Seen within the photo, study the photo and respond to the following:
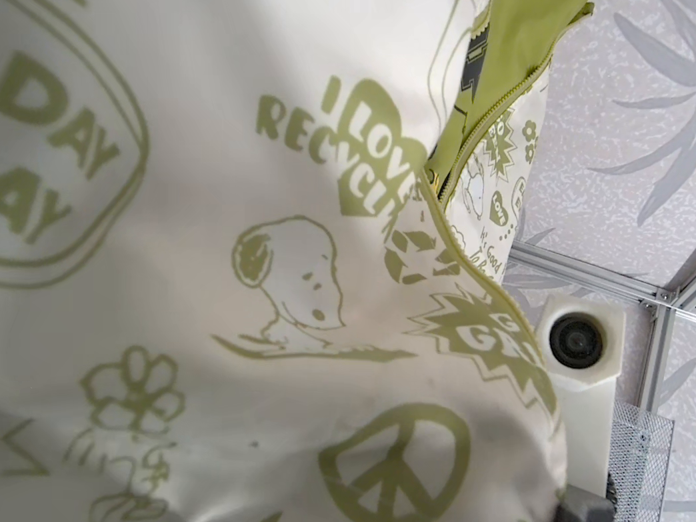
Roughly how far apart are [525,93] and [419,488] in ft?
1.28

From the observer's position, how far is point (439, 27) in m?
0.12

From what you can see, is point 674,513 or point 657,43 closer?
point 657,43

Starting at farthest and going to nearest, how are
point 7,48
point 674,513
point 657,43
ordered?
point 674,513, point 657,43, point 7,48

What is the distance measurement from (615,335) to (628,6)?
0.53 m

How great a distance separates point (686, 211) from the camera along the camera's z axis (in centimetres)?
69.1

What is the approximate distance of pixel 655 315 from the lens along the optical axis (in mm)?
825

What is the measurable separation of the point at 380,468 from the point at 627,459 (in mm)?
818

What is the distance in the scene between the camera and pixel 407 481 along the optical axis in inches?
3.30

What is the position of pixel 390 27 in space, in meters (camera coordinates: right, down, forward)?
(0.011, -0.053, 0.115)

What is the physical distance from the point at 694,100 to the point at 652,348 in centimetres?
43.4

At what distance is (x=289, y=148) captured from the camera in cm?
10.8

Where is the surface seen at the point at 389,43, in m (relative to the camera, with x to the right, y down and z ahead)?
(0.011, -0.050, 0.116)

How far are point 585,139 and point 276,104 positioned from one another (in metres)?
0.72

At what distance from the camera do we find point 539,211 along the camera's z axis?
0.85 m

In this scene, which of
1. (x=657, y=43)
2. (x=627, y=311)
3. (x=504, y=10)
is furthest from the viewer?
(x=627, y=311)

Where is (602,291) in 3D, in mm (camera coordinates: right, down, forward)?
(525, 59, 874)

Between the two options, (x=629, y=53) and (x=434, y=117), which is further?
(x=629, y=53)

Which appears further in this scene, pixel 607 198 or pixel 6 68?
pixel 607 198

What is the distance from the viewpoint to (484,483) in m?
0.08

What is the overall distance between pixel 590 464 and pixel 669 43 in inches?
22.58

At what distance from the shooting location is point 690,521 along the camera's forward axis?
664mm

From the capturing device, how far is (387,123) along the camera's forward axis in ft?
0.40
